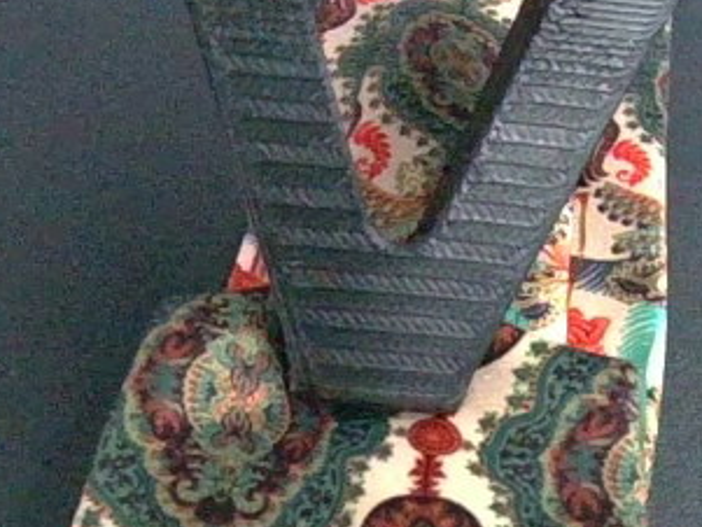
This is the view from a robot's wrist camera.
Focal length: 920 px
(1) Would the point at (689, 469) be farther from the viewpoint than the point at (57, 215)? Answer yes or no.
Solution: no
(2) Judging by depth only, is the point at (71, 348) nearer to the viewer than the point at (378, 369)? Answer yes or no.
Solution: no
(3) Give me the depth of the point at (227, 306).
Solution: 3.4 inches
